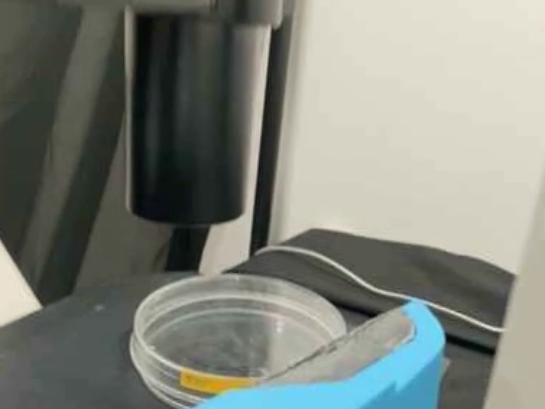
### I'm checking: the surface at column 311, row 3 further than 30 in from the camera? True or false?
True.

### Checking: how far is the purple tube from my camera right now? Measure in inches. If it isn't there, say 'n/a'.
n/a

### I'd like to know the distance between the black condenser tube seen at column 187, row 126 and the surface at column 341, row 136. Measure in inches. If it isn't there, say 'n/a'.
28.6 in.

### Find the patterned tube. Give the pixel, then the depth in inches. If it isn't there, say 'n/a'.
n/a

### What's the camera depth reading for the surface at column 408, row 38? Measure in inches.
33.3 in.

